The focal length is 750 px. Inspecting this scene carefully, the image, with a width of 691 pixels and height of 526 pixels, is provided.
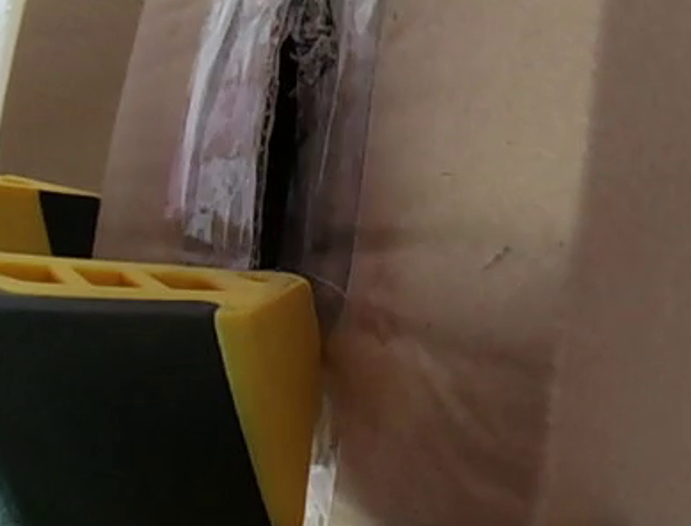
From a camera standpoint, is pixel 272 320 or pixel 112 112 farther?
pixel 112 112

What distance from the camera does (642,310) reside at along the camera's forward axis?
0.092 metres

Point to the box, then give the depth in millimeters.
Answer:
(615,91), 84 millimeters

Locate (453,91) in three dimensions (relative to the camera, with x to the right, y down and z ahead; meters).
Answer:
(0.014, -0.023, 0.097)

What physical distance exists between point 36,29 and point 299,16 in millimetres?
221

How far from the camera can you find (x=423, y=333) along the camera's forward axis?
0.320ft

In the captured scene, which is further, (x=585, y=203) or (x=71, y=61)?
(x=71, y=61)

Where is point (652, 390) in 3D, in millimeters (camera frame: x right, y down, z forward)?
(41, 18, 96)

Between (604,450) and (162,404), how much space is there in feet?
0.176

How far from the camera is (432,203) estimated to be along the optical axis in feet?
0.322

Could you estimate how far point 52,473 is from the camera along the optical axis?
0.073m

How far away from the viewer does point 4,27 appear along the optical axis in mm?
318

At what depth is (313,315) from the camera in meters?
0.112

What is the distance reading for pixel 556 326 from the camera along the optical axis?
0.268ft

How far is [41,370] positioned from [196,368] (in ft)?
0.060

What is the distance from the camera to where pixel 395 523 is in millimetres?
98

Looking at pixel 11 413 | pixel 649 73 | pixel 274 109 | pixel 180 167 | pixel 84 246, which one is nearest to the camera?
pixel 11 413

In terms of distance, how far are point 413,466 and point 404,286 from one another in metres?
0.024

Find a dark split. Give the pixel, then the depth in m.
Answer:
(297,91), 0.125 m
